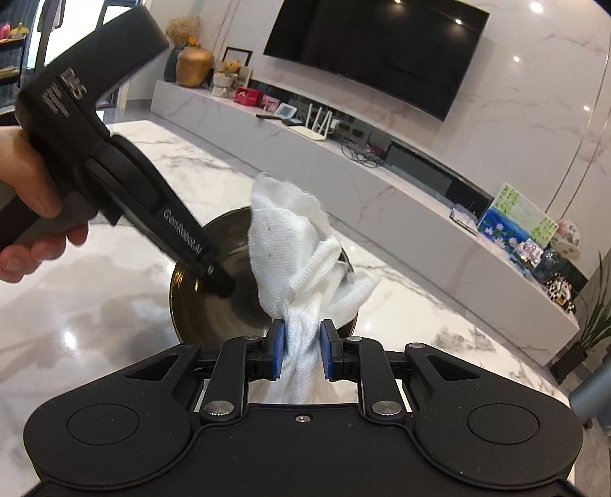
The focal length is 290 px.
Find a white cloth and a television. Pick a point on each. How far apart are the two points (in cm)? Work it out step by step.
White cloth: at (306, 287), depth ≈ 14.1 cm
Television: at (412, 51), depth ≈ 106.1 cm
Offset across the image ≈ 115.9 cm
Depth offset = 106.1 - 14.1 = 92.0 cm
Total distance = √(offset across the image² + depth offset²) = √(115.9² + 92.0²) = 148.0 cm
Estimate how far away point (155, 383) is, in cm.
6.1
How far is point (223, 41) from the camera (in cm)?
170.9
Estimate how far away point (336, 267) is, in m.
0.146
